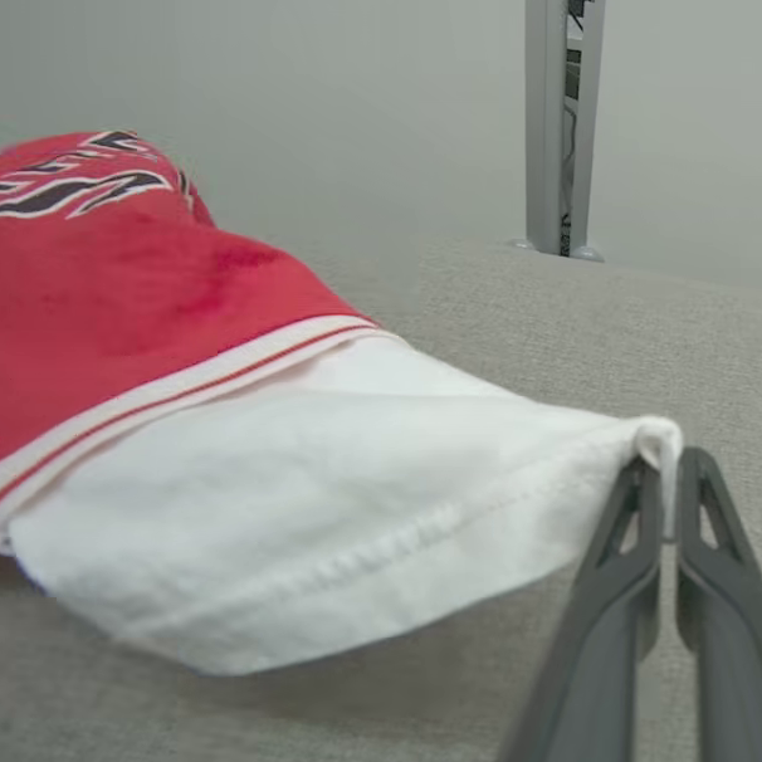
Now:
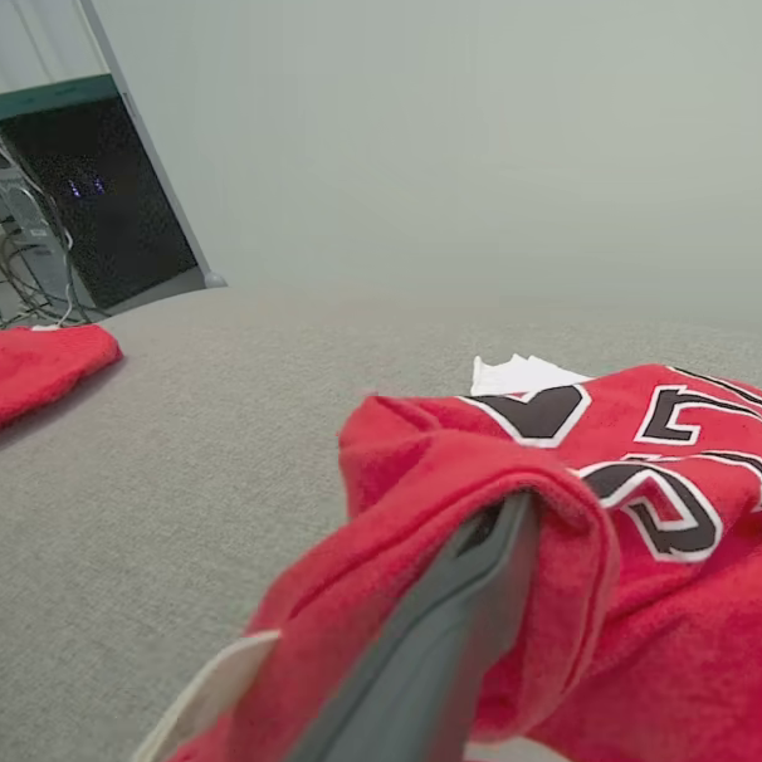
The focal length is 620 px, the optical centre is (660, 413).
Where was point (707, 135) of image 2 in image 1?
[366, 13]
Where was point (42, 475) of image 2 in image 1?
out of view
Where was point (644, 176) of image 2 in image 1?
[298, 53]
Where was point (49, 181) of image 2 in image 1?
out of view
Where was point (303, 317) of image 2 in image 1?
out of view
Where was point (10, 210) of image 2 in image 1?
out of view
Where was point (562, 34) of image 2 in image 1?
out of view
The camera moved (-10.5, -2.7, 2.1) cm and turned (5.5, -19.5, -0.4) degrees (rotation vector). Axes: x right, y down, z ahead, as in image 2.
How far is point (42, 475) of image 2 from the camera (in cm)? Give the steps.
Same point in image 1: out of view, so can't triangulate
Depth by eye ≈ 30.5 cm
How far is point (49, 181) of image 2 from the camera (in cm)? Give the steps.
Same point in image 1: out of view, so can't triangulate
Depth by eye ≈ 115.4 cm
